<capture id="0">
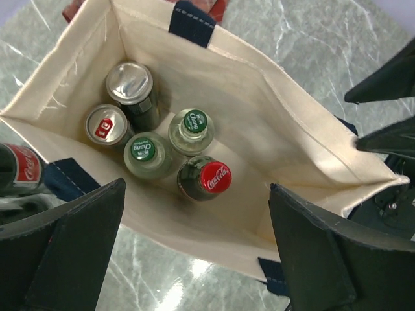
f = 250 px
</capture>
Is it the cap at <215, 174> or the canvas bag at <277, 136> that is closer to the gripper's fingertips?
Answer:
the cap
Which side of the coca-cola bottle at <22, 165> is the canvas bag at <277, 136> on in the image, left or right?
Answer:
right
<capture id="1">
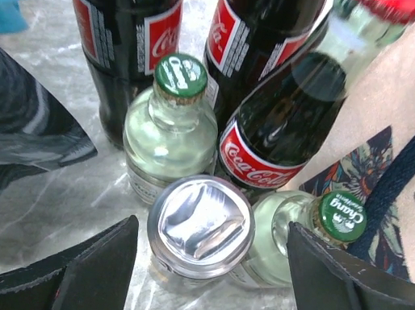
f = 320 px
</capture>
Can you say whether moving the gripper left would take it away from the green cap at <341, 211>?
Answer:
yes
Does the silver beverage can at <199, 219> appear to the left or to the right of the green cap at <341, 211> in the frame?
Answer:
left
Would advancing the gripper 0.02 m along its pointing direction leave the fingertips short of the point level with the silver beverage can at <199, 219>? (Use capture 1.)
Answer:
no
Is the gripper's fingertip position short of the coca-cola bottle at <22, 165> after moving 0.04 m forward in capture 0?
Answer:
yes
